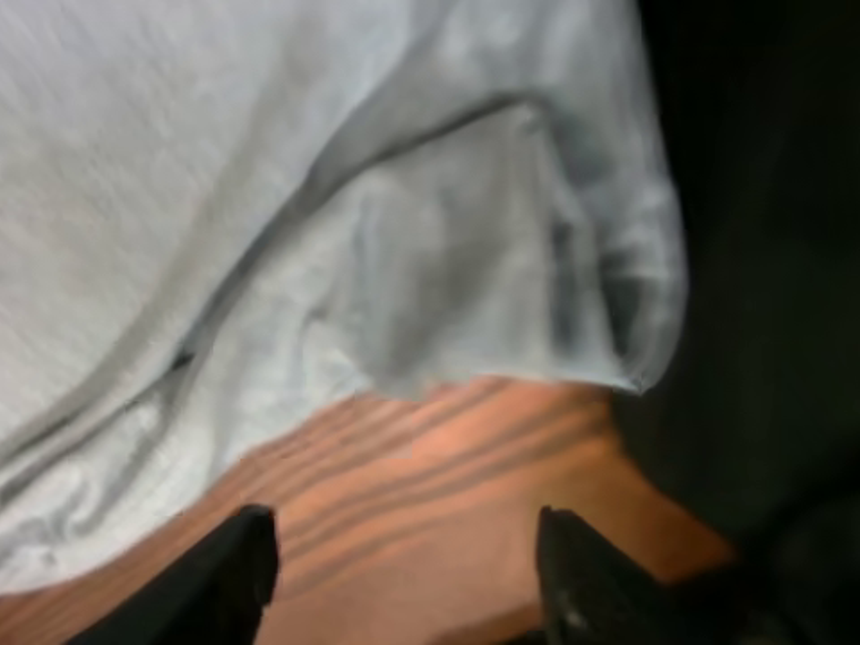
Query: Hey, is the hand aimed at the black garment at 803,430 to within about 48 millimetres? Yes or no?
Result: no
Query: If we only count the gripper's forward direction, how far is the black garment at 803,430 from the fingertips? Report lengths in millimeters.
Result: 63 millimetres
